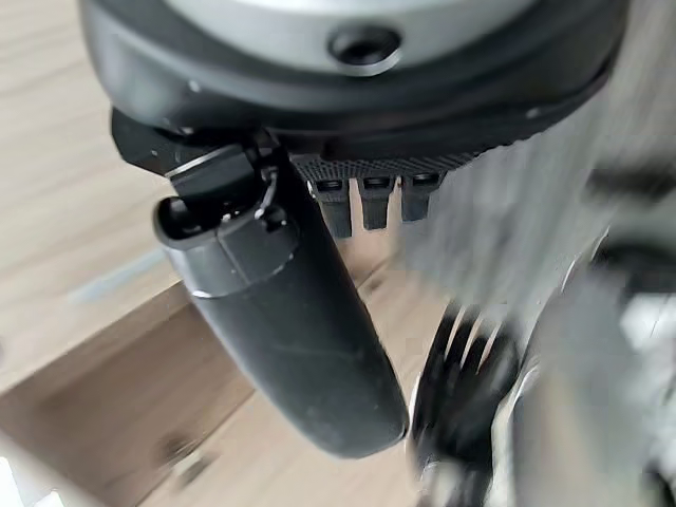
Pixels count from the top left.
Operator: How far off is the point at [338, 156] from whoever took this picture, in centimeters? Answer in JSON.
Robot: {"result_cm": 6.4}
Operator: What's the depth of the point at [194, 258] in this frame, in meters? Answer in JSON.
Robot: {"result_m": 0.052}
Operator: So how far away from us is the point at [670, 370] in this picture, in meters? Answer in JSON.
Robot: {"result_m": 0.154}
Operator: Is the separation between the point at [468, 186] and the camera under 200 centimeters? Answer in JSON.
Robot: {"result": true}
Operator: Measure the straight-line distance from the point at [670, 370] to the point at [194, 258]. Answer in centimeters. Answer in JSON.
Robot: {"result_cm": 22.1}
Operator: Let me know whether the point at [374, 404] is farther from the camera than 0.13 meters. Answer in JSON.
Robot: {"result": false}
